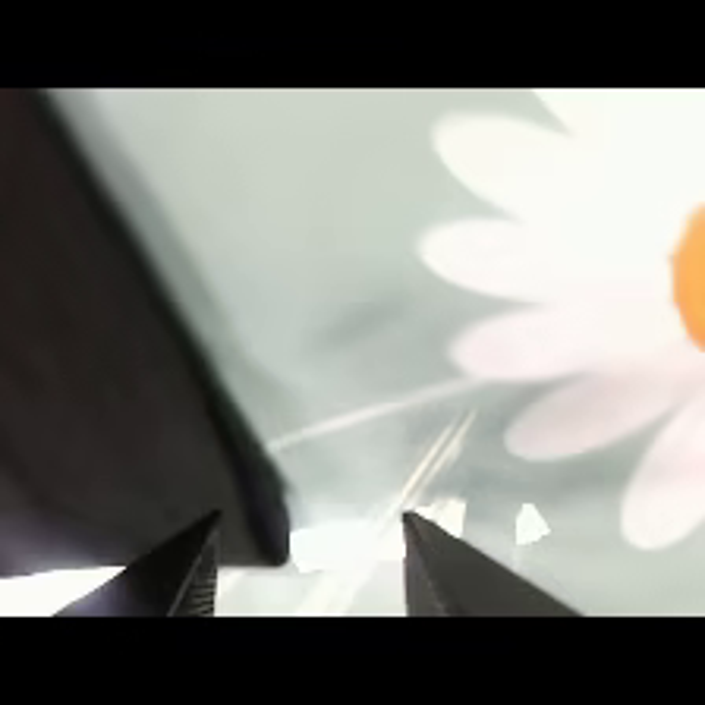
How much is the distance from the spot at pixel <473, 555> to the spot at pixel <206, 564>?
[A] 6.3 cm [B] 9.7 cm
A
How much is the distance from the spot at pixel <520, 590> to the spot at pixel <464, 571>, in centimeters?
1.3 cm
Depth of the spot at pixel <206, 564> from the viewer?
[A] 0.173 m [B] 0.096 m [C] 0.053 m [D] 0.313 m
A
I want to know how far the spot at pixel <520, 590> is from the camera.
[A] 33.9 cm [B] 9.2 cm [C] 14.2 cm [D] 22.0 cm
C
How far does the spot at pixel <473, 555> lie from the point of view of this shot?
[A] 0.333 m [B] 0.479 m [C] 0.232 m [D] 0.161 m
D
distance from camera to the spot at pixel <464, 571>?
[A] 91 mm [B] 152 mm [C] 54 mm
B
